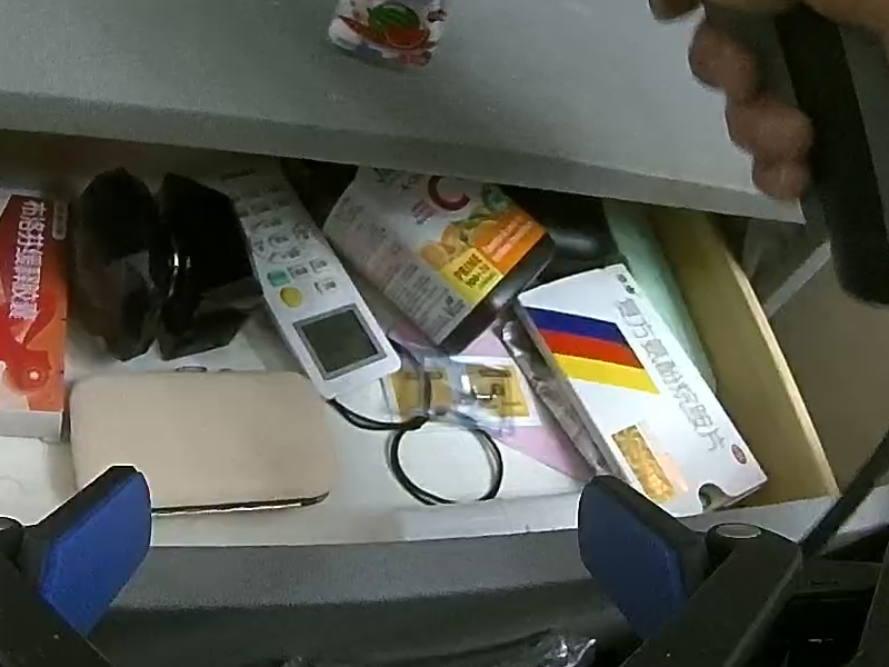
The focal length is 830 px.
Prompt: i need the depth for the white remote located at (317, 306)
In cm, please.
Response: Approx. 36.8 centimetres.

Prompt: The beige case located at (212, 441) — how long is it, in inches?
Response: Approx. 4.3 inches.

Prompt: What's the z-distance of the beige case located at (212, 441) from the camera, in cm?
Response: Approx. 32.4 centimetres.

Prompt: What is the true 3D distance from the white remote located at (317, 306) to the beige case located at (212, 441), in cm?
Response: Approx. 7.9 centimetres.

